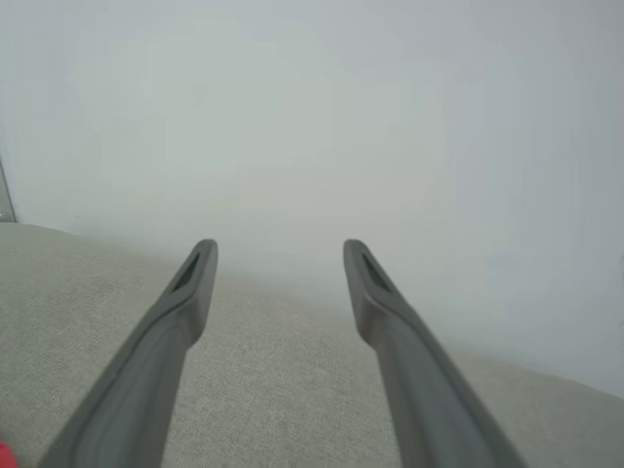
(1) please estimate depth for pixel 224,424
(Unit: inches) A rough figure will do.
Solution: 10 in or so.
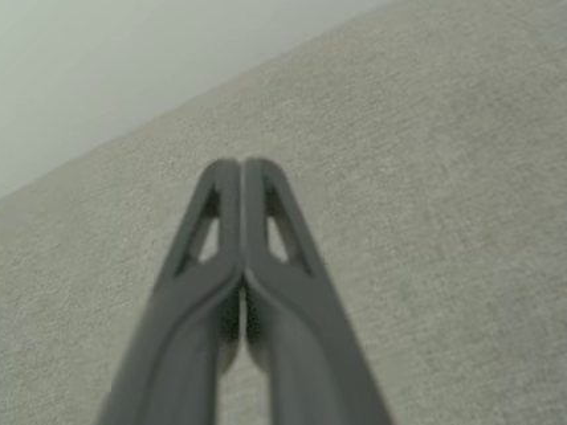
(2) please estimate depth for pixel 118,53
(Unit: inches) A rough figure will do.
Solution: 26 in or so.
